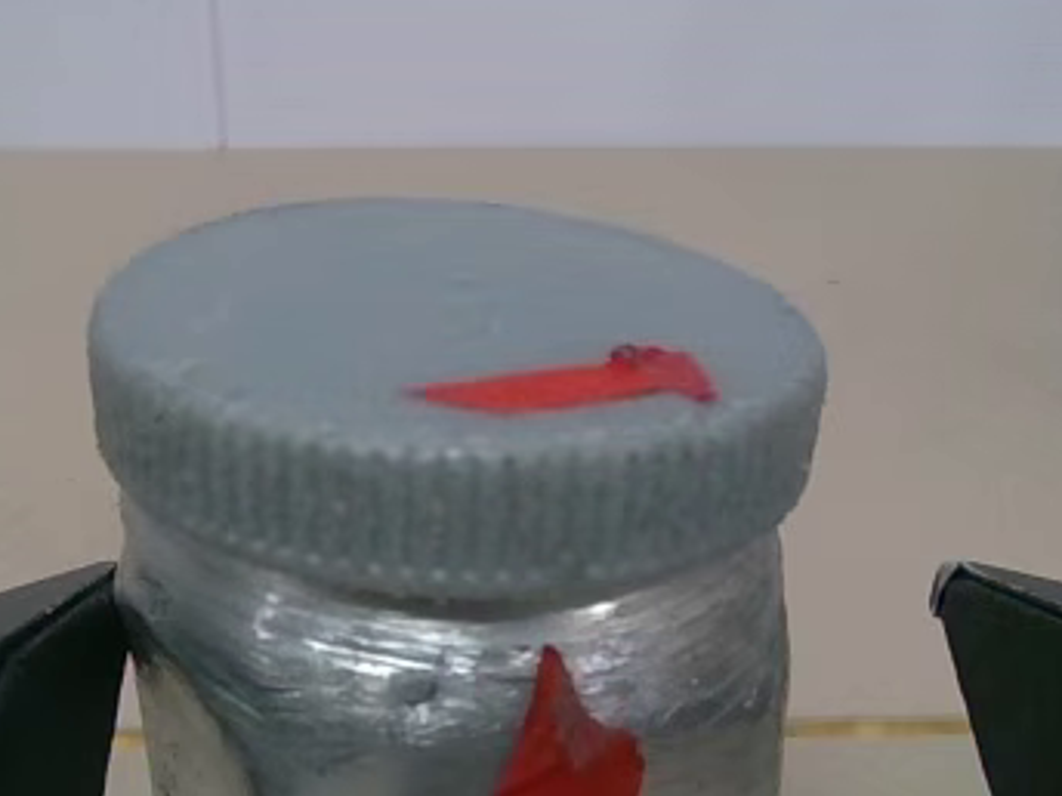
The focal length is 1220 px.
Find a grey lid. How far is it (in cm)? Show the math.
Pixel: (257, 347)
Opposite edges: (94, 399), (819, 399)
Size in pixels = 819 − 94 = 725 px
Actual size ≈ 4.7 cm
Depth = focal length × actual size ÷ size in pixels = 1220 × 4.7 ÷ 725 = 7.9 cm
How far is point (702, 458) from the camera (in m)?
0.072
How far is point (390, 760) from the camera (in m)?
0.074
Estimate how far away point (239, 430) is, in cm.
7.1
